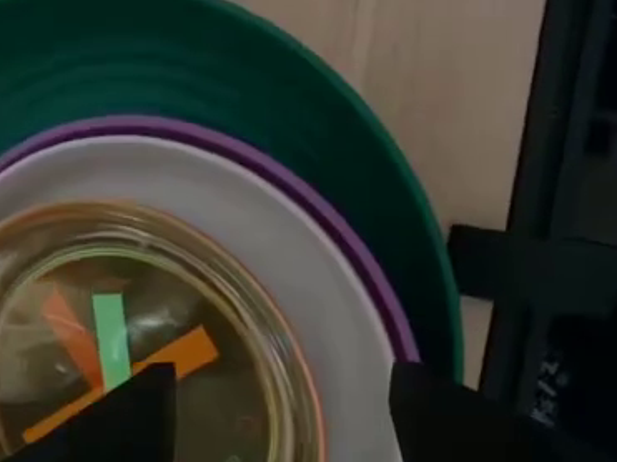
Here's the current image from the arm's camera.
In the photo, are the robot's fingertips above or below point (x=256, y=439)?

In the photo, the robot's fingertips are above point (x=256, y=439).

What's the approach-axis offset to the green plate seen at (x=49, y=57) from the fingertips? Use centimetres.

About 11.7 cm.

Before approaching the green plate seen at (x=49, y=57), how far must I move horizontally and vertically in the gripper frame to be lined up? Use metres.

Move the gripper 0.082 m left and 0.070 m up.

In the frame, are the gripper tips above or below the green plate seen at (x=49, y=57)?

The gripper tips appear below the green plate seen at (x=49, y=57) in the frame.

